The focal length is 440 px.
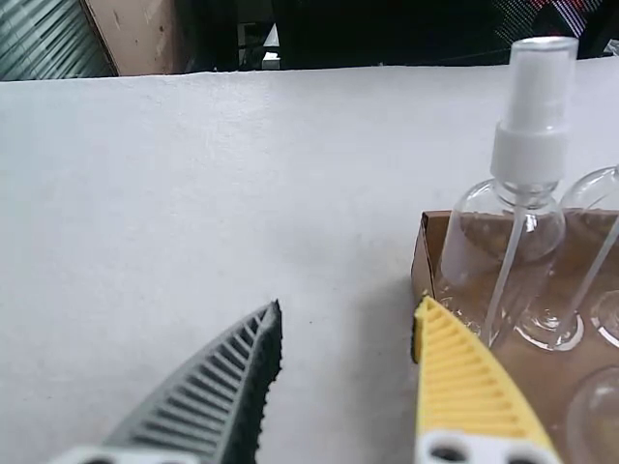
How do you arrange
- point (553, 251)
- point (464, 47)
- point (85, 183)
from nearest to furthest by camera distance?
point (553, 251)
point (85, 183)
point (464, 47)

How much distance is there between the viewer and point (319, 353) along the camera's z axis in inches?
9.10

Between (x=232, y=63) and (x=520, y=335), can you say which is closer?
(x=520, y=335)

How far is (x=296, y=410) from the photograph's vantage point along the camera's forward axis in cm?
21.2

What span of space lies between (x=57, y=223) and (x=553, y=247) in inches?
11.74

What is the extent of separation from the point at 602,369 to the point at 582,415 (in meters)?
0.03

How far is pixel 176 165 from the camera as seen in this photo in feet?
1.11

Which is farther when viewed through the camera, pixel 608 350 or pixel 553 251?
pixel 608 350

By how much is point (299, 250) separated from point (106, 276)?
0.12 m

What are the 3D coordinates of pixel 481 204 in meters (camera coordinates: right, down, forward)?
(0.068, -0.012, 0.173)

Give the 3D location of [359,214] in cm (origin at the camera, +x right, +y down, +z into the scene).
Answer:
(3.4, -1.3, 29.9)

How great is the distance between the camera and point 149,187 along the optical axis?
0.32 meters

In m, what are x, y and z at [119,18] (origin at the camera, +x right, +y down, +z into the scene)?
(-0.432, -0.487, 0.993)

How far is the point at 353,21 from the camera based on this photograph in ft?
1.83

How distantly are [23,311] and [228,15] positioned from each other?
1.43m

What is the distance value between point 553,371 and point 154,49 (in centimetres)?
121.2

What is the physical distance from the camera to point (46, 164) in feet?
1.13

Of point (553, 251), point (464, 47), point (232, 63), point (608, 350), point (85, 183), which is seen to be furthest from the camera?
point (232, 63)

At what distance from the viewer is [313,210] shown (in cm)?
30.3

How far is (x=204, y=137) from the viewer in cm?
36.3

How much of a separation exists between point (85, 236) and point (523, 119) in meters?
0.27

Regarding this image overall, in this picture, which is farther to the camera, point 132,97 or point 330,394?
point 132,97

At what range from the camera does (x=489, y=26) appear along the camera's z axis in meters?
0.56
